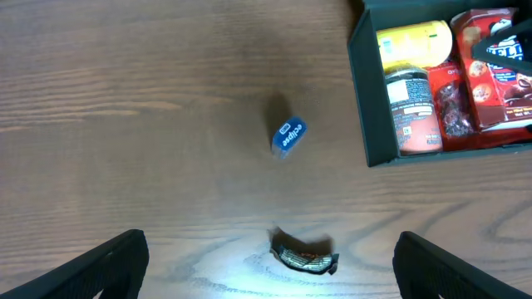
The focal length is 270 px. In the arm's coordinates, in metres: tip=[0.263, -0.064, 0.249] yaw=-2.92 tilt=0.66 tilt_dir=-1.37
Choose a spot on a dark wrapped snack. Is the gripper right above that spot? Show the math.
Dark wrapped snack: pixel (305, 257)
Going straight down, the gripper lands at: (264, 215)
Gap right in the picture ≈ 0.049 m
Gap up in the picture ≈ -0.047 m
Picture right, in the arm's axes = (cos(yaw), sin(yaw)) = (cos(-2.92), sin(-2.92)) = (-0.976, -0.220)
Picture up, in the arm's axes = (-sin(yaw), cos(yaw)) = (0.220, -0.976)
Move = gap right × picture right + gap up × picture up = 0.049 × (-0.976, -0.220) + (-0.047) × (0.220, -0.976) = (-0.058, 0.035) m
Target = tip + move = (0.263, -0.064) + (-0.058, 0.035) = (0.205, -0.029) m
Length of the move = √((-0.058)² + 0.035²) = 0.068 m
Lined up (within 0.02 m)? 0.068 ≥ 0.02, so no
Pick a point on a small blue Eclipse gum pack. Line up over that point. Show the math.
Small blue Eclipse gum pack: pixel (288, 136)
Going straight down, the gripper lands at: (264, 215)
Gap right in the picture ≈ 0.025 m
Gap up in the picture ≈ 0.085 m
Picture right, in the arm's axes = (cos(yaw), sin(yaw)) = (cos(-2.92), sin(-2.92)) = (-0.976, -0.220)
Picture up, in the arm's axes = (-sin(yaw), cos(yaw)) = (0.220, -0.976)
Move = gap right × picture right + gap up × picture up = 0.025 × (-0.976, -0.220) + 0.085 × (0.220, -0.976) = (-0.006, -0.088) m
Target = tip + move = (0.263, -0.064) + (-0.006, -0.088) = (0.257, -0.152) m
Length of the move = √((-0.006)² + (-0.088)²) = 0.088 m
Lined up to begin with (within 0.02 m)? 0.088 ≥ 0.02, so no
